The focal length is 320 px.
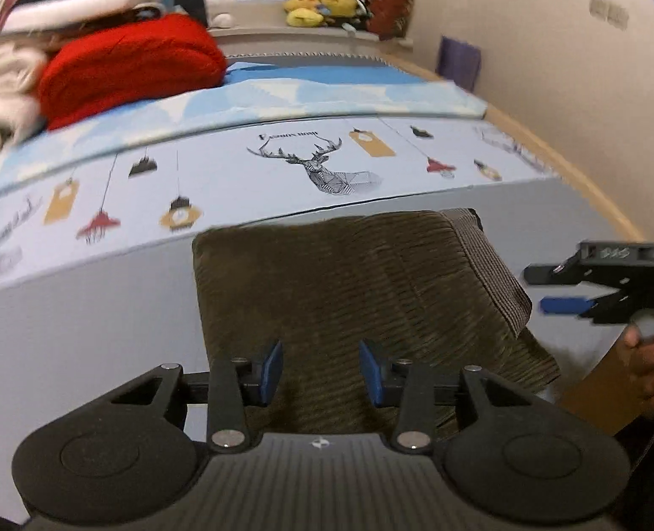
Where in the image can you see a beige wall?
[564, 73]

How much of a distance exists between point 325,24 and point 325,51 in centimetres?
16.2

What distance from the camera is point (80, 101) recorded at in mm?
571

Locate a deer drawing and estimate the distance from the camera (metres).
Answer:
[319,168], 0.512 metres

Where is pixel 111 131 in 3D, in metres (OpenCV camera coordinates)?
(-0.510, -0.320, 0.569)

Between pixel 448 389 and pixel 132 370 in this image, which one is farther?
pixel 132 370

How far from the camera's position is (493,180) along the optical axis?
57.5 centimetres

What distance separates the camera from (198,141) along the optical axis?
552 mm

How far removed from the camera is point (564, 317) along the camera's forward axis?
13.41 inches

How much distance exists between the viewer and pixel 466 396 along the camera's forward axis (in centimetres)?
7.9

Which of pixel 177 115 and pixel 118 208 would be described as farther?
pixel 177 115

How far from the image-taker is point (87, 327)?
0.860 feet

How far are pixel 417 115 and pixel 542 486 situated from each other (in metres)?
0.891

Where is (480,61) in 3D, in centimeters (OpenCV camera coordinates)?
(74.3, -98.2, 114.4)

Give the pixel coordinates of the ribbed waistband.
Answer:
(488,271)

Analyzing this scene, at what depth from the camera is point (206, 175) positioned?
1.543 feet

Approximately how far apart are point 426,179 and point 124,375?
1.760 feet

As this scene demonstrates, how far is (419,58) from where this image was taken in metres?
1.306

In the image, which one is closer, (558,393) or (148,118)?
(558,393)

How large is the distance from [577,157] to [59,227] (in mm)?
1527
